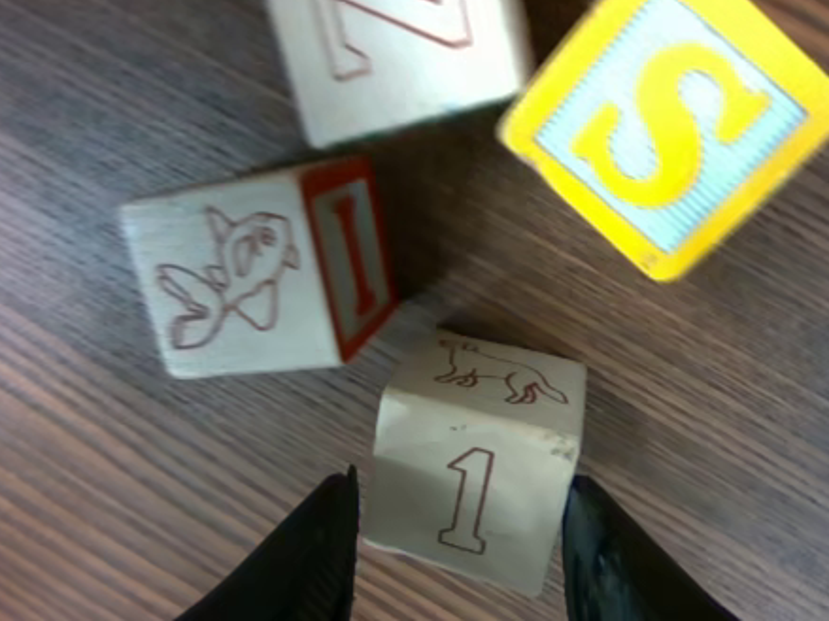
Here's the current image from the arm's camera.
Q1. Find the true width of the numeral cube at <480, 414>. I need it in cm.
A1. about 3.0 cm

